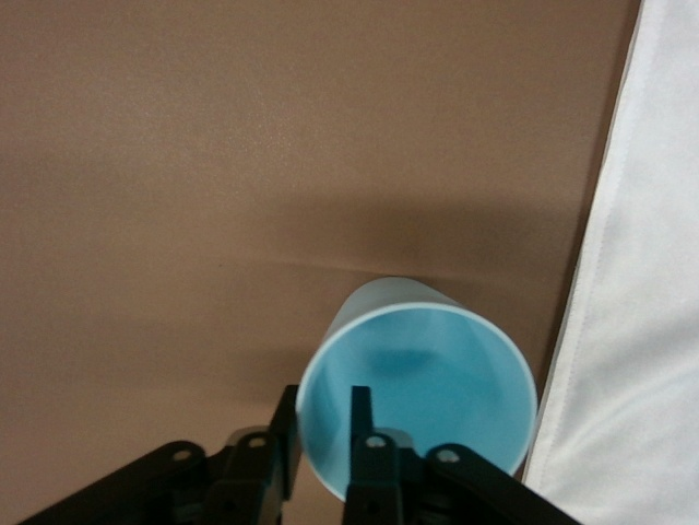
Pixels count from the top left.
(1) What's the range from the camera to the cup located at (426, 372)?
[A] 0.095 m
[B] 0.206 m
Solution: B
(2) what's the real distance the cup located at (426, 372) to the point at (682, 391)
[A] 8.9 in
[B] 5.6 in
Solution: B
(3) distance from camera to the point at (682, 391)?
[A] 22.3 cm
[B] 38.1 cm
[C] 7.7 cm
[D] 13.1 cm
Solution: A
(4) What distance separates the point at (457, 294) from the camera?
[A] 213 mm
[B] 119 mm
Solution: A
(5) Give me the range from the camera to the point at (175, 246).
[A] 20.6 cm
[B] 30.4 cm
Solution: A
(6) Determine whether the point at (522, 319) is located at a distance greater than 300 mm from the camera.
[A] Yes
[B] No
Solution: B
